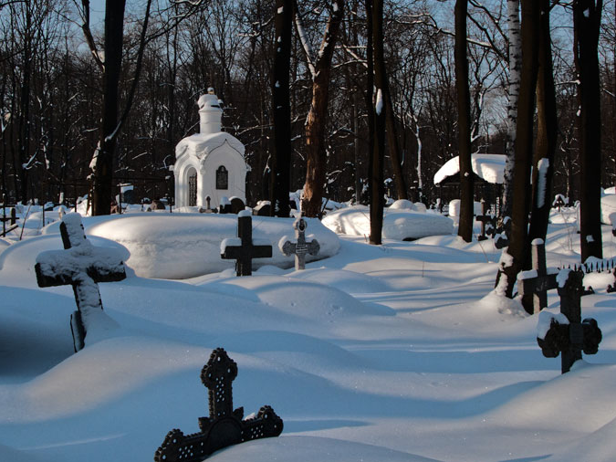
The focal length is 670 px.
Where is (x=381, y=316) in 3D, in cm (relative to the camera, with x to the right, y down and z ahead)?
(77, 90, 702)

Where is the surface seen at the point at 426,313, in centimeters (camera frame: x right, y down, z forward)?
(133, 92, 749)

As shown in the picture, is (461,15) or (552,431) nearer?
(552,431)

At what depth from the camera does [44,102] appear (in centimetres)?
3344

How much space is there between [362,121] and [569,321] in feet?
103

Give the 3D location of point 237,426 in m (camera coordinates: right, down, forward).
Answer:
(-0.31, 0.86, 2.90)

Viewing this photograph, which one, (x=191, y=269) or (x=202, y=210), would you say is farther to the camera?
(x=202, y=210)

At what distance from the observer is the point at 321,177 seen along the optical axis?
14753mm

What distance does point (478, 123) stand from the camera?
110ft

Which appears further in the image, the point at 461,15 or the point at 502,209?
the point at 502,209

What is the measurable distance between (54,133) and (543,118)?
37.9 meters

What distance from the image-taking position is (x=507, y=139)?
13.3 m

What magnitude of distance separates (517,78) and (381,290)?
4.21 metres

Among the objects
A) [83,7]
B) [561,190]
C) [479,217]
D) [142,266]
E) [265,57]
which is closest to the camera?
[142,266]

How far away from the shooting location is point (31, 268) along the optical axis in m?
8.31

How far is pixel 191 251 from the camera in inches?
409

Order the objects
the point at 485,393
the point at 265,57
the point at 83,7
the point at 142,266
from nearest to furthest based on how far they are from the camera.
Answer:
the point at 485,393
the point at 142,266
the point at 83,7
the point at 265,57

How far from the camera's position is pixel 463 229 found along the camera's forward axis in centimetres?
1574

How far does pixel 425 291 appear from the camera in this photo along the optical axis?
9.04m

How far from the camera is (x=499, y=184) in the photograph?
2798cm

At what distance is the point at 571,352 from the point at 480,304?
3.12m

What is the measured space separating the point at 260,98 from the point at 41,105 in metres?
11.6

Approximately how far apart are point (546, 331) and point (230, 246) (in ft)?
17.7
